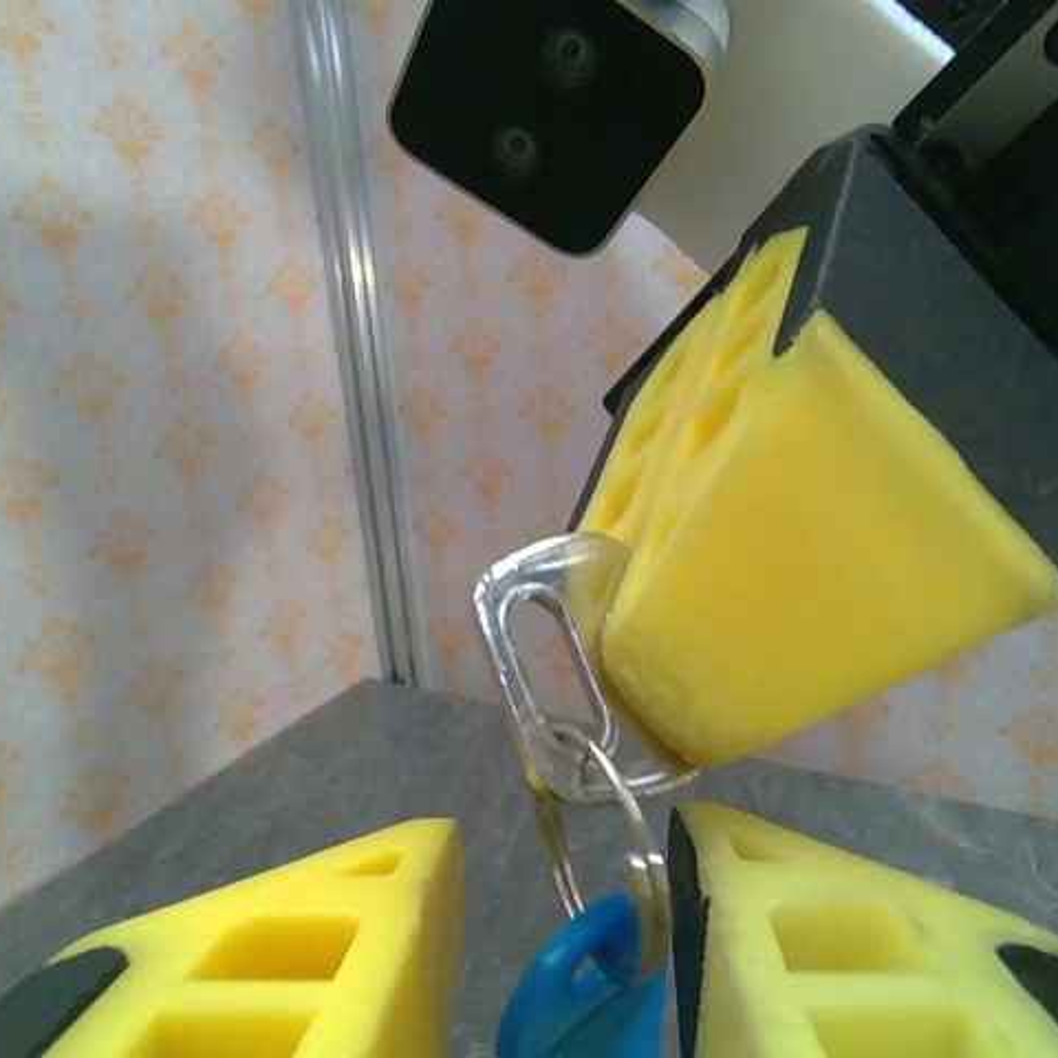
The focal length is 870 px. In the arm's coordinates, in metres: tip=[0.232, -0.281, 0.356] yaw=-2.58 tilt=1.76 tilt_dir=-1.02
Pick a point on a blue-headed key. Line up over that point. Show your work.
Blue-headed key: at (580, 990)
Going straight down, the gripper lands at: (571, 851)
Error right in the image ≈ 0.000 m
Error up in the image ≈ -0.014 m
Image right, in the arm's axes = (cos(yaw), sin(yaw)) = (cos(-2.58), sin(-2.58)) = (-0.846, -0.533)
Image up, in the arm's axes = (-sin(yaw), cos(yaw)) = (0.533, -0.846)
Move = error right × image right + error up × image up = 0.000 × (-0.846, -0.533) + (-0.014) × (0.533, -0.846) = (-0.007, 0.012) m
New position = tip + move = (0.232, -0.281) + (-0.007, 0.012) = (0.225, -0.269) m
Distance to move = √((-0.007)² + 0.012²) = 0.014 m
Lined up before moving (within 0.02 m)? 0.014 < 0.02, so yes
